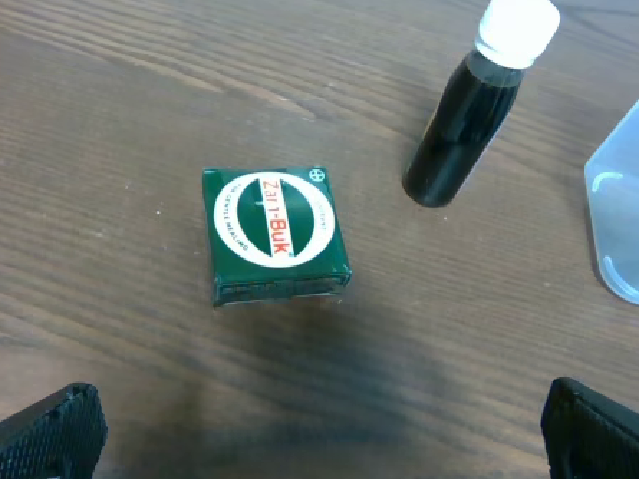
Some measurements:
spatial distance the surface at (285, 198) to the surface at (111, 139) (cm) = 11.3
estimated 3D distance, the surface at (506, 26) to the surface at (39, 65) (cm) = 26.6
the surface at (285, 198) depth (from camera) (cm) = 22.2
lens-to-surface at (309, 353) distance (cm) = 21.0
